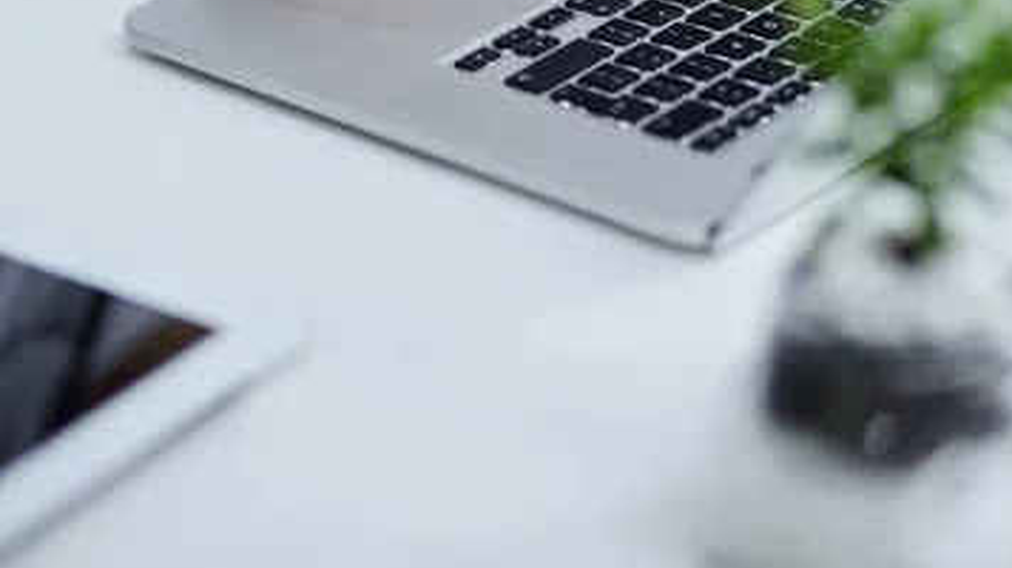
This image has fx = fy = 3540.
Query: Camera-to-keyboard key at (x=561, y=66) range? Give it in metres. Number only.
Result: 1.173
